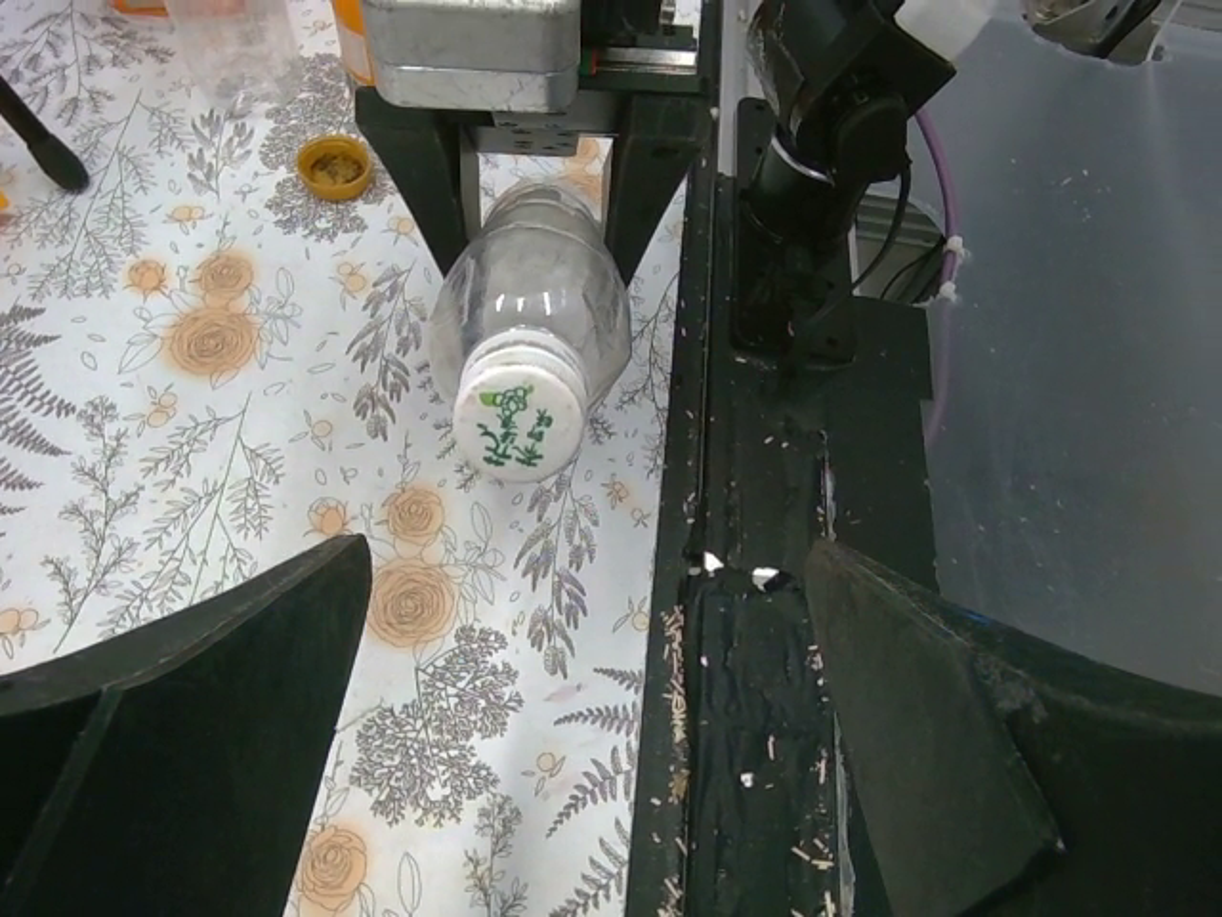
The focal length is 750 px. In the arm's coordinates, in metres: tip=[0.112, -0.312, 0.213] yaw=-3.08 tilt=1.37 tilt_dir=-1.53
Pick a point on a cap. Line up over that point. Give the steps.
Cap: pixel (518, 426)
Going straight down, the gripper lands at: (540, 719)
Offset right in the picture ≈ -0.016 m
Offset up in the picture ≈ 0.031 m
Picture right, in the arm's axes = (cos(yaw), sin(yaw)) = (cos(-3.08), sin(-3.08)) = (-0.998, -0.062)
Picture up, in the arm's axes = (-sin(yaw), cos(yaw)) = (0.062, -0.998)
Move = offset right × picture right + offset up × picture up = -0.016 × (-0.998, -0.062) + 0.031 × (0.062, -0.998) = (0.018, -0.030) m
Goal = tip + move = (0.112, -0.312) + (0.018, -0.030) = (0.130, -0.342) m
Distance to move = √(0.018² + (-0.030)²) = 0.035 m
Lined up before the move (within 0.02 m)? 0.035 ≥ 0.02, so no
